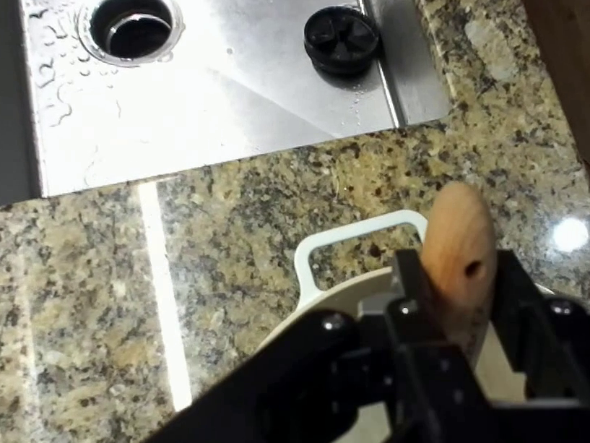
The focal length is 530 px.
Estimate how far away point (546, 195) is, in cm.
42.1
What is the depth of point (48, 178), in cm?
54.5
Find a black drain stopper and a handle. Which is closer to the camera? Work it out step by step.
Black drain stopper: pixel (341, 32), depth ≈ 60.0 cm
Handle: pixel (399, 217), depth ≈ 30.5 cm
Comparison: 30.5 < 60.0
Answer: handle
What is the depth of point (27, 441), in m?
0.343
